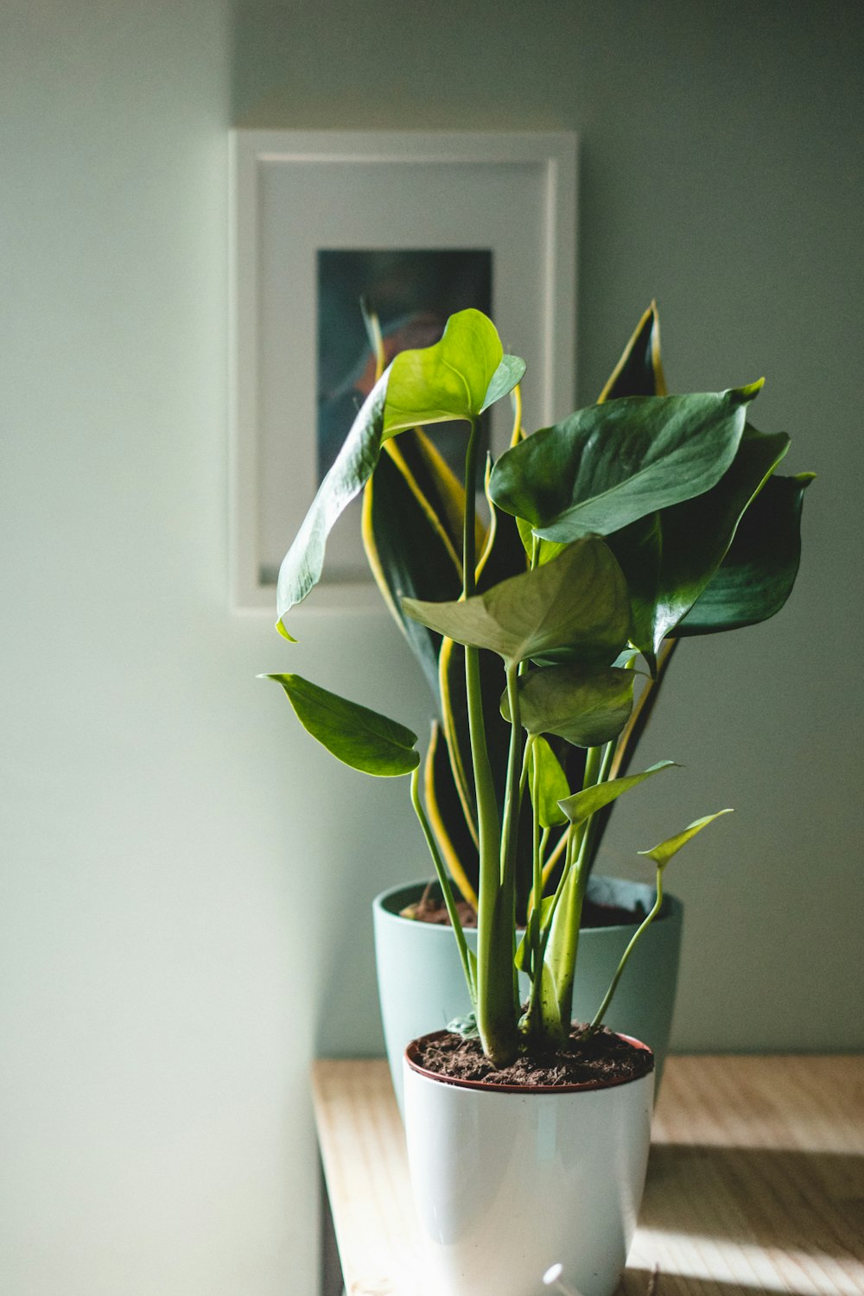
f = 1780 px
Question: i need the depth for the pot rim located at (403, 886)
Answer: 1141 millimetres

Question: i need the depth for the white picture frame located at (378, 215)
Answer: 1201 millimetres

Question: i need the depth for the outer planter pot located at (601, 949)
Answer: 1016 millimetres

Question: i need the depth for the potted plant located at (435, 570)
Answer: 1090 millimetres

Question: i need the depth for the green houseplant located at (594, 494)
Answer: 814 millimetres

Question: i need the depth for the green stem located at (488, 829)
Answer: 886 millimetres

